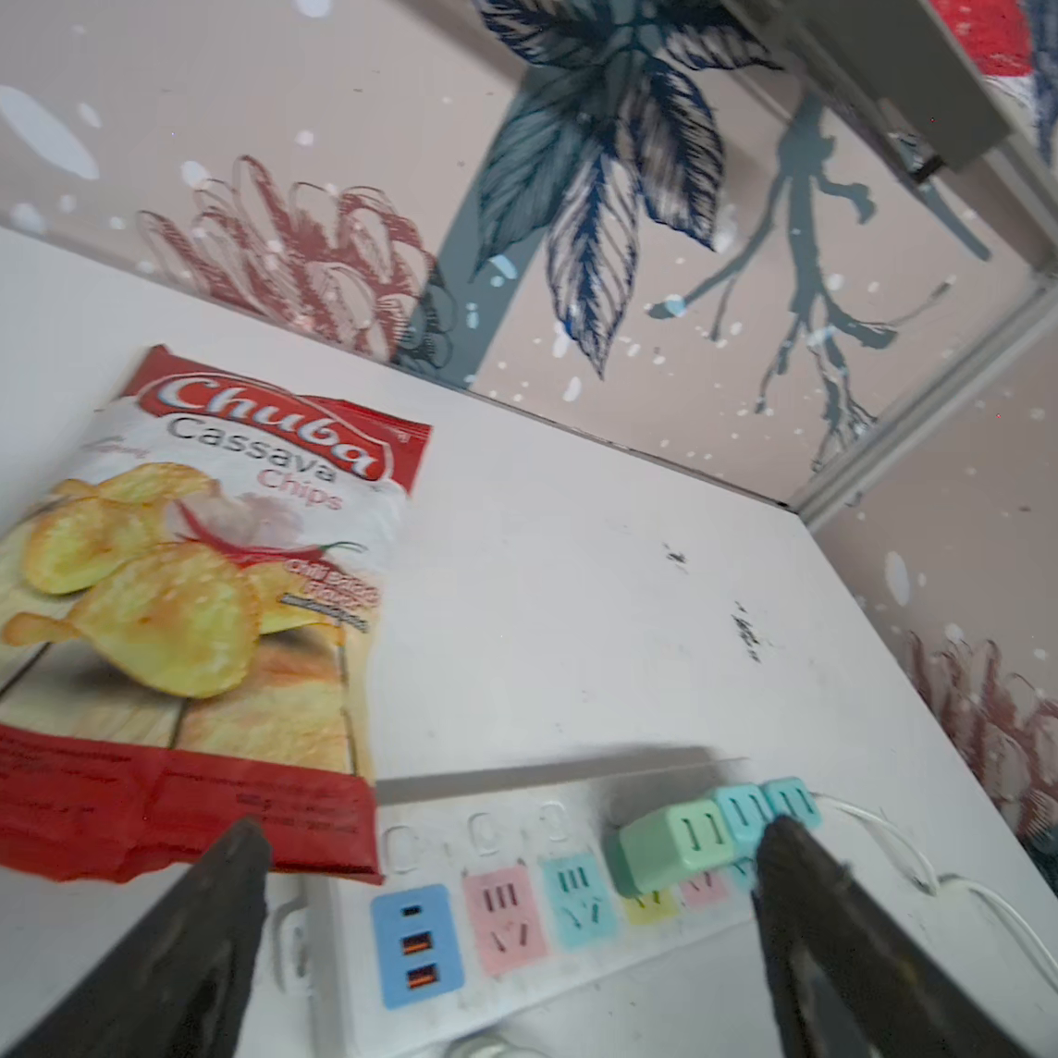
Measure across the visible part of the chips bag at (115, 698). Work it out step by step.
Real span: about 24.7 cm
Edge pixels: (61, 878), (214, 369)
Apparent span = sqrt((214 - 61)^2 + (878 - 369)^2) = 531 px
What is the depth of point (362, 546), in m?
0.316
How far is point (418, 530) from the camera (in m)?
0.435
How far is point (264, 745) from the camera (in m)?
0.238
